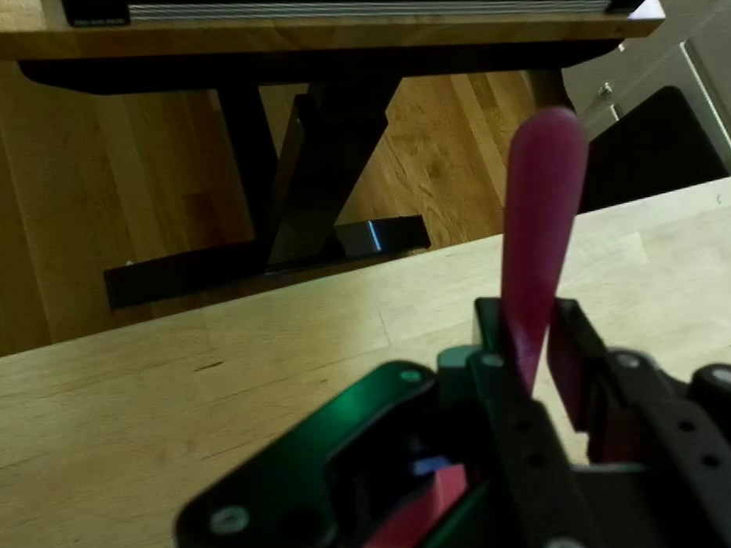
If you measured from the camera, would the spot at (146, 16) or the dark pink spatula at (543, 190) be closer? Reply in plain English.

The dark pink spatula at (543, 190) is in front.

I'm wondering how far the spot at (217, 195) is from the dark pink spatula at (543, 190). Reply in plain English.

My estimate is 1.16m.

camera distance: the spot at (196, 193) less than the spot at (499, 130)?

yes

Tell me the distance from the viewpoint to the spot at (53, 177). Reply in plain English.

1.17m.

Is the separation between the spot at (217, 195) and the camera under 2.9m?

yes

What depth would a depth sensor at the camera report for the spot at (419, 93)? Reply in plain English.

Close to 1.45m.

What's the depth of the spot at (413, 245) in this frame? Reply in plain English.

I'd estimate 1.21m.

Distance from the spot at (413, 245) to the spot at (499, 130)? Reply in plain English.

Straight line: 0.49m.

